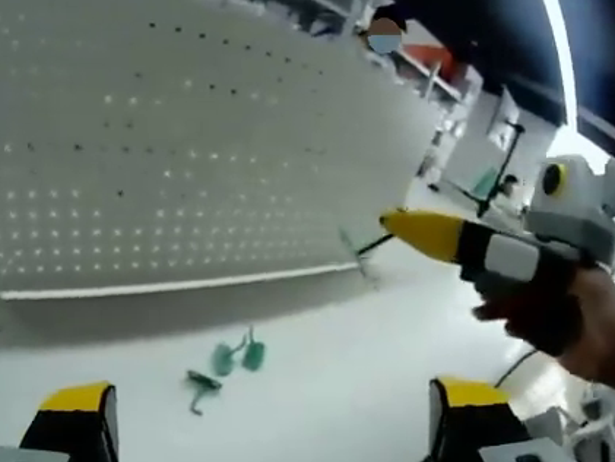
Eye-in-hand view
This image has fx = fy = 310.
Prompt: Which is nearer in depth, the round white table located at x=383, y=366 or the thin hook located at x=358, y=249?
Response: The round white table

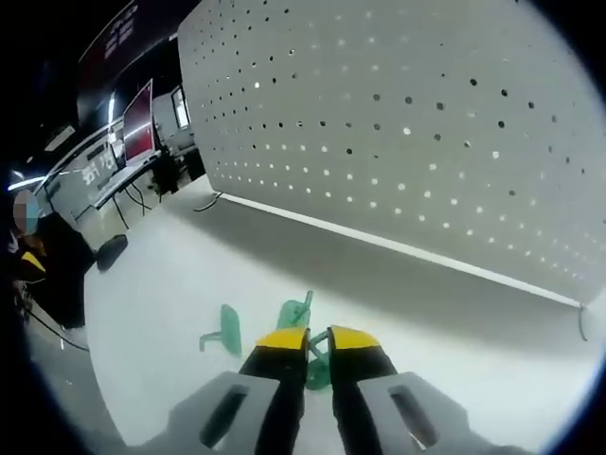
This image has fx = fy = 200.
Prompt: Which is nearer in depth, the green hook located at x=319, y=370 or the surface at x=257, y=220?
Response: The green hook located at x=319, y=370

